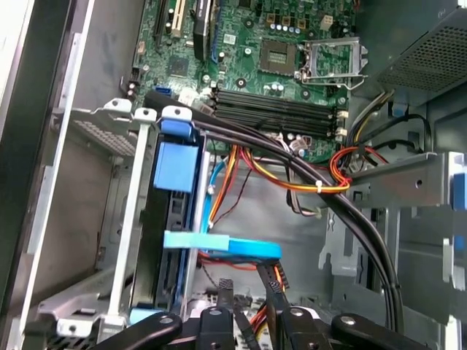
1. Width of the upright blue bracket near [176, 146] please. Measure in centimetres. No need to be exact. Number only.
2
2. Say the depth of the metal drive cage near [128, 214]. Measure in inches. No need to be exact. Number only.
6
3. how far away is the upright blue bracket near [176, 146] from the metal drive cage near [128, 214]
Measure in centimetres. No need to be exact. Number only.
5
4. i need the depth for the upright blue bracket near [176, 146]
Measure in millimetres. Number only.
167
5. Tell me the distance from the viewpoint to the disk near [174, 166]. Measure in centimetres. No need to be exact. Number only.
16
